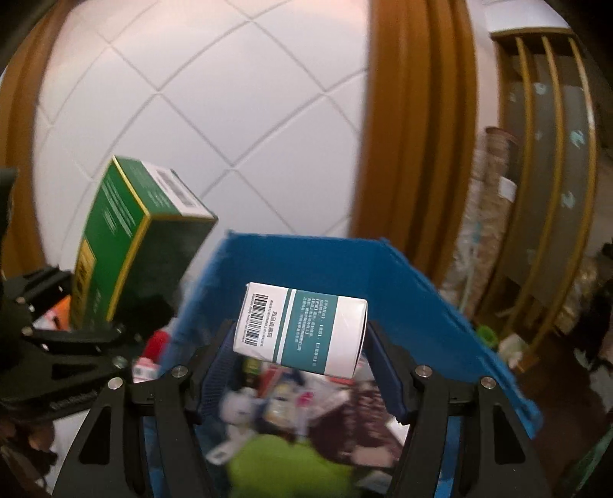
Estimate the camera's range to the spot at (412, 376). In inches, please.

Roughly 3.0 in from the viewpoint.

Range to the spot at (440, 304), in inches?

Roughly 13.4 in from the viewpoint.

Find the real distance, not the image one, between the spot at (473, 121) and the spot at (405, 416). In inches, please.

Somewhere around 40.8 in.

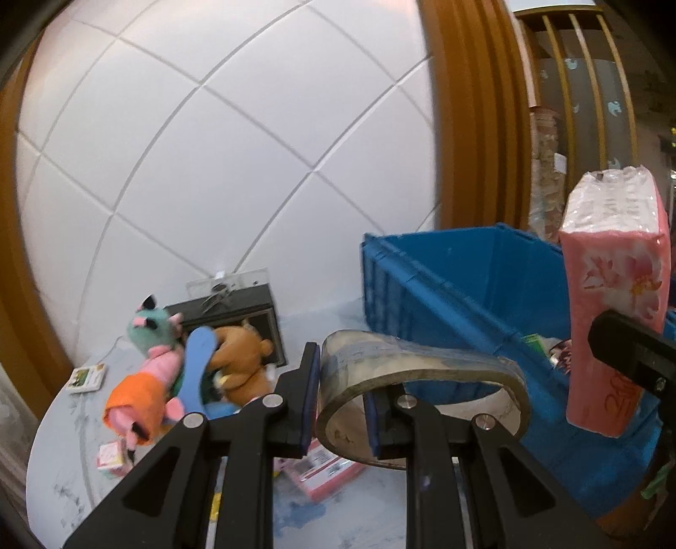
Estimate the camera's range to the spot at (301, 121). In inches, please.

Roughly 24.3 in from the viewpoint.

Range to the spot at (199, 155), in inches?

Roughly 21.7 in from the viewpoint.

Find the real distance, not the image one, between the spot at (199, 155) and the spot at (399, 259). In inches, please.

Somewhere around 22.5 in.

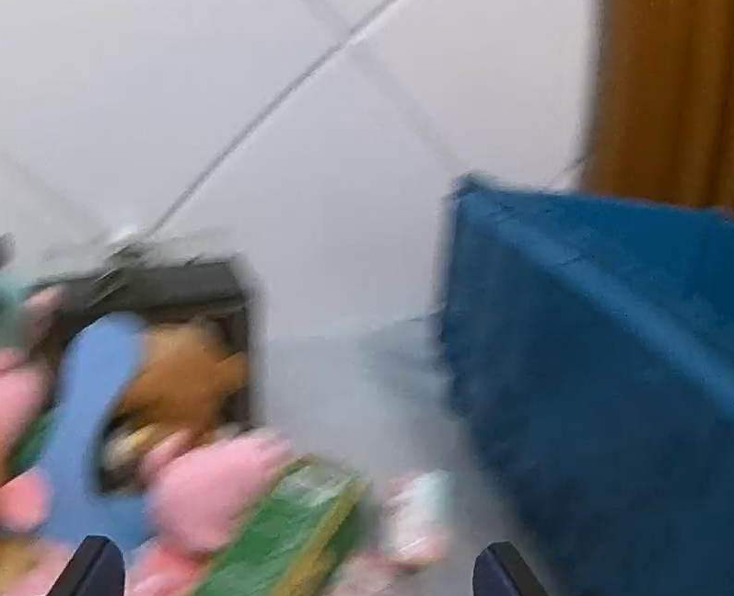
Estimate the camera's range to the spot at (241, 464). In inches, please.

Roughly 13.4 in from the viewpoint.

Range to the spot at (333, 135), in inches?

Roughly 30.2 in from the viewpoint.

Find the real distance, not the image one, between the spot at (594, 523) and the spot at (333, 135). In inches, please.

Somewhere around 23.6 in.

